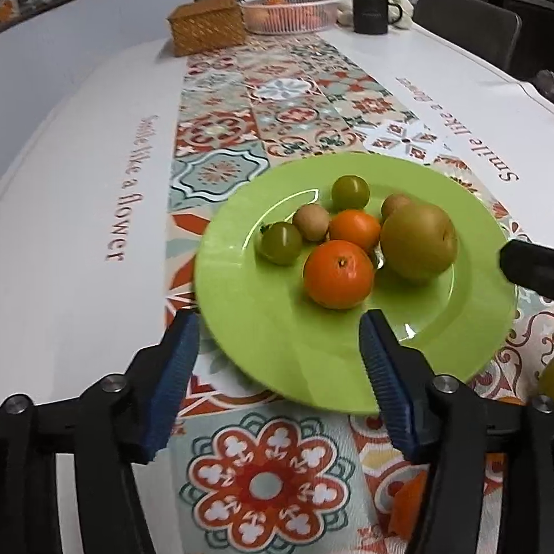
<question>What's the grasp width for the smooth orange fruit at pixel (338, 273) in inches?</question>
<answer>1.6 inches</answer>
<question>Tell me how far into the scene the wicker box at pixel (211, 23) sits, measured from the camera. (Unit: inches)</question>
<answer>25.3 inches</answer>
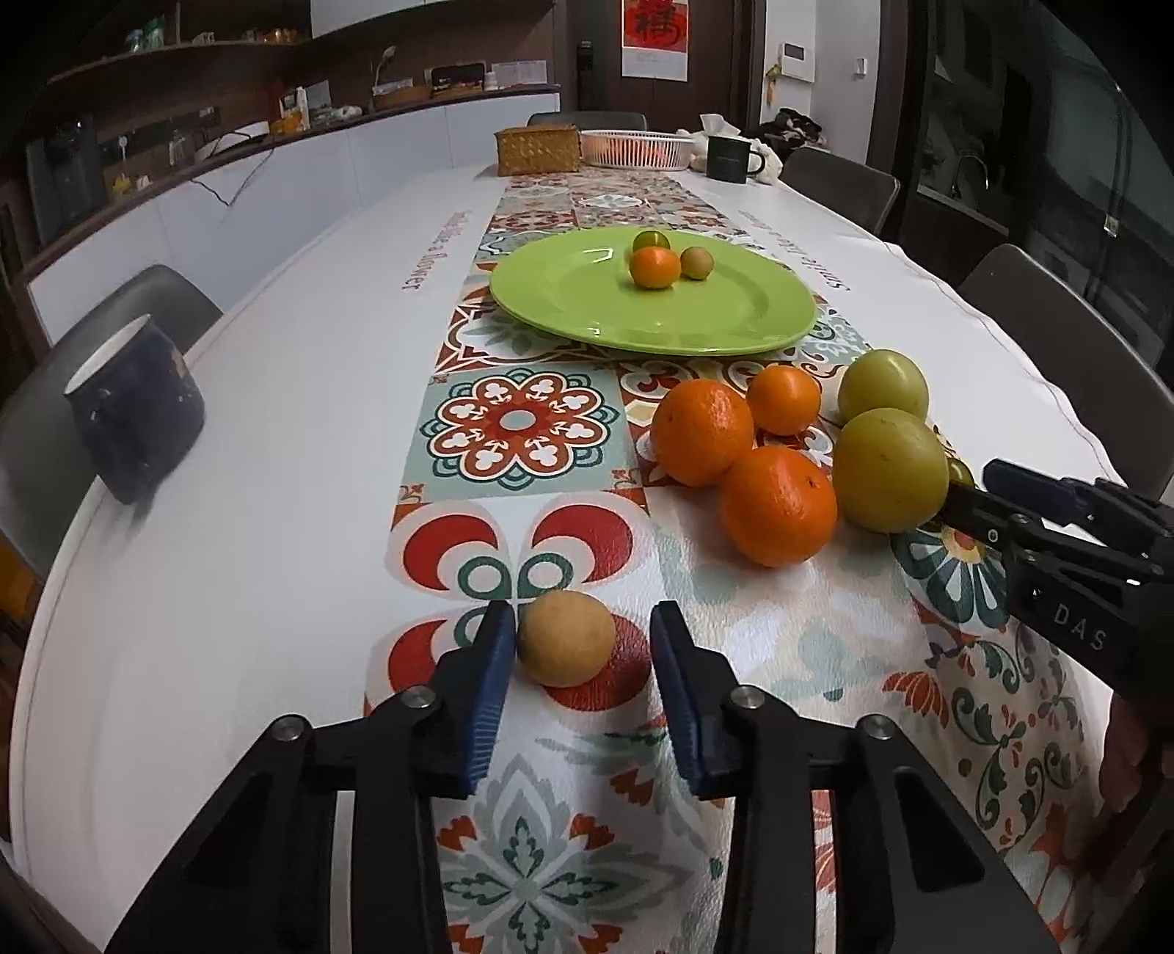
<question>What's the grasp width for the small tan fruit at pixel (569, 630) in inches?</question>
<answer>1.0 inches</answer>
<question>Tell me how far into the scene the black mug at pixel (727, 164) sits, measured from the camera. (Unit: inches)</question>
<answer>25.9 inches</answer>
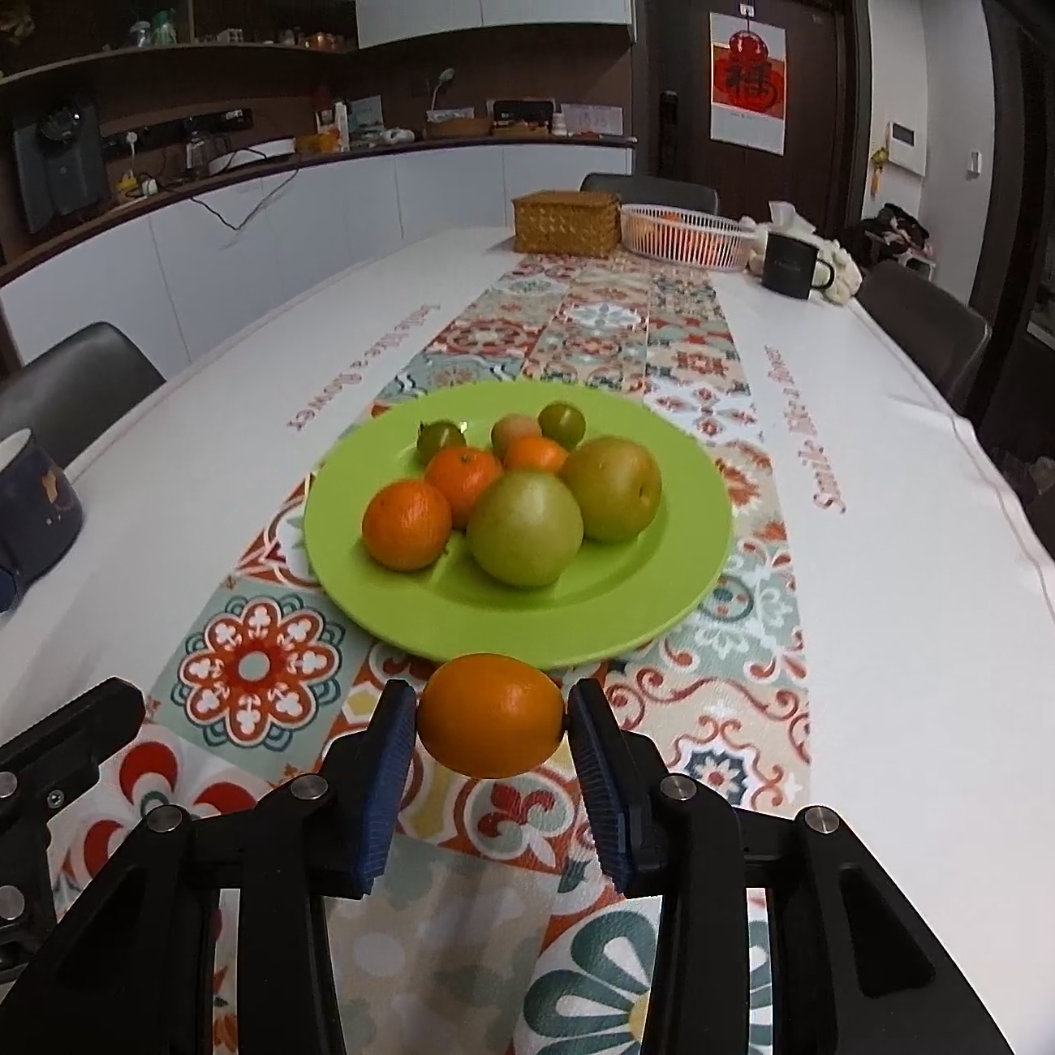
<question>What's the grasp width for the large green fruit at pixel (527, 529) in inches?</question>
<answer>1.7 inches</answer>
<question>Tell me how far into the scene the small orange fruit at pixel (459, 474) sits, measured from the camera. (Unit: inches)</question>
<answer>9.1 inches</answer>
